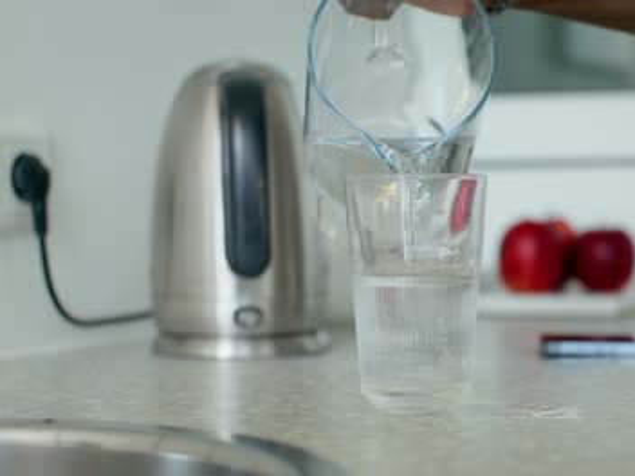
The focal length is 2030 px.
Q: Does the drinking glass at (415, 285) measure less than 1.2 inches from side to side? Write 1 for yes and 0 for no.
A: 0
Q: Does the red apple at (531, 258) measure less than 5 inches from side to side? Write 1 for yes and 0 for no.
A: 1
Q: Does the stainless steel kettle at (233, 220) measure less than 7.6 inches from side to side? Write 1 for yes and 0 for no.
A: 1
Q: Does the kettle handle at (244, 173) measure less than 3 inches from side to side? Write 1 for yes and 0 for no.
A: 1
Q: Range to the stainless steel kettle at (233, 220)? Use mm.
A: 1579 millimetres, roughly.
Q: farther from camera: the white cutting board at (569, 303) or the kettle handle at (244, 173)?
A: The white cutting board, it's more distant.
